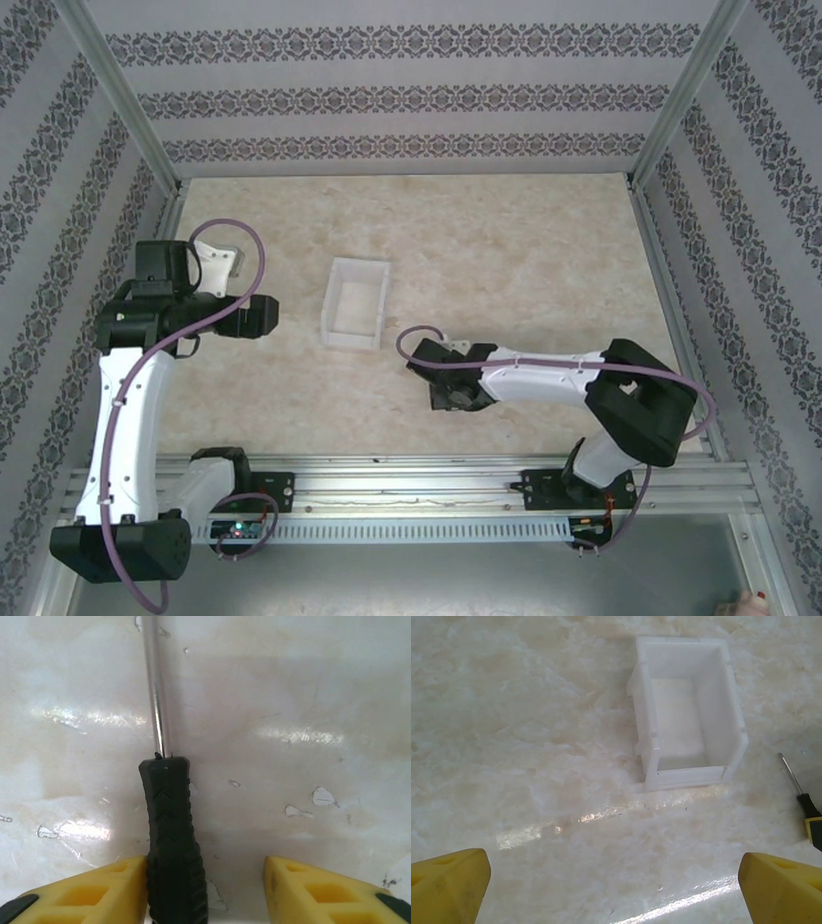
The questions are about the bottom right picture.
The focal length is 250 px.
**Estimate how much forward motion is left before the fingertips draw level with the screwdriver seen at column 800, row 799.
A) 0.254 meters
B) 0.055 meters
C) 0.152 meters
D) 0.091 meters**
A

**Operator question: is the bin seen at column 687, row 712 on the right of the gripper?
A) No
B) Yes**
B

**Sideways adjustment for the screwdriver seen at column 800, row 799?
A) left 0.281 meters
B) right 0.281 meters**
B

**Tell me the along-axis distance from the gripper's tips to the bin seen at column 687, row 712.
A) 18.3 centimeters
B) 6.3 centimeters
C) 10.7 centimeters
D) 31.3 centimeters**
D

